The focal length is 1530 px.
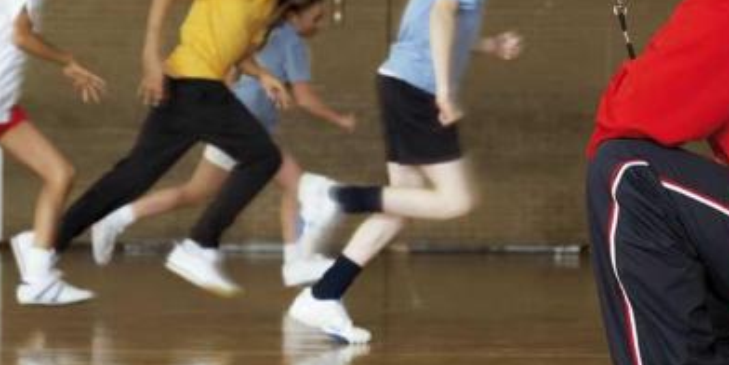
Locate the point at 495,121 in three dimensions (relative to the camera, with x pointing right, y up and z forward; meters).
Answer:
(0.91, 0.42, 10.58)

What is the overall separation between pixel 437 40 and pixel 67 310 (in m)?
1.98

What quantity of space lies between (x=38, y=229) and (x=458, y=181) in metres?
1.83

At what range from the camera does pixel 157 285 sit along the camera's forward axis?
7138 mm

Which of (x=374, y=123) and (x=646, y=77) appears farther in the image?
(x=374, y=123)

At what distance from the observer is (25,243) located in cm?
591

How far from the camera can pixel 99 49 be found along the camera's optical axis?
10525 millimetres

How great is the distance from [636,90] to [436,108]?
2465mm

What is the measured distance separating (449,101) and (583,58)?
244 inches

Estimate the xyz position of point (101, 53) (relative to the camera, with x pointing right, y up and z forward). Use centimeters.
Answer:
(-180, 88, 1052)

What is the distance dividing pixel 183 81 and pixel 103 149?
4797mm

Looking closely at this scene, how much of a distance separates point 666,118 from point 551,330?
2.94 meters

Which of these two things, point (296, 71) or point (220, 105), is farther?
point (296, 71)

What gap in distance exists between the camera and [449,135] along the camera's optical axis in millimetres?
4762

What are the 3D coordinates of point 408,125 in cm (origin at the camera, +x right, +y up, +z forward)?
(14, 18, 479)

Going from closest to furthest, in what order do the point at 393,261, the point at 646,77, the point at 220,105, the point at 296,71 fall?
the point at 646,77
the point at 220,105
the point at 296,71
the point at 393,261

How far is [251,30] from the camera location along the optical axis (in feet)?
20.1

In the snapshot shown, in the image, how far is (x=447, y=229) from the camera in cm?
1057

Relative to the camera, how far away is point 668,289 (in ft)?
7.85

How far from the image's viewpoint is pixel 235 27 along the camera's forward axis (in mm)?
6028

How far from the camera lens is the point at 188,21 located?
6027 mm

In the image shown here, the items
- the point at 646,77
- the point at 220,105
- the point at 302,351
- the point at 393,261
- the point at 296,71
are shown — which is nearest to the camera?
the point at 646,77

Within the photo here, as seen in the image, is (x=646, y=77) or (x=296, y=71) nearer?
(x=646, y=77)
